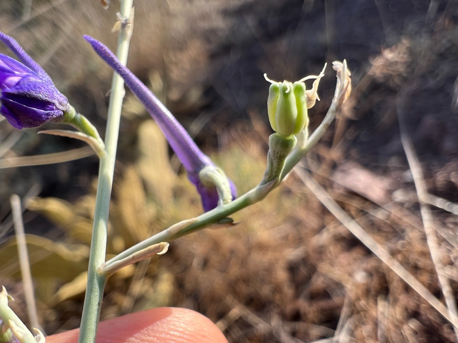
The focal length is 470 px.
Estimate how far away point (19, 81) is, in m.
0.042
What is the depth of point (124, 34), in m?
0.053
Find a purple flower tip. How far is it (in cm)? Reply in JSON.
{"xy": [166, 127], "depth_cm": 4.7}
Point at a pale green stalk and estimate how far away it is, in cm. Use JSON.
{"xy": [258, 189], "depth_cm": 4.1}
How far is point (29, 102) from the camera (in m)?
0.043
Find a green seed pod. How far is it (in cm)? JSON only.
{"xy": [291, 104], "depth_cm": 3.8}
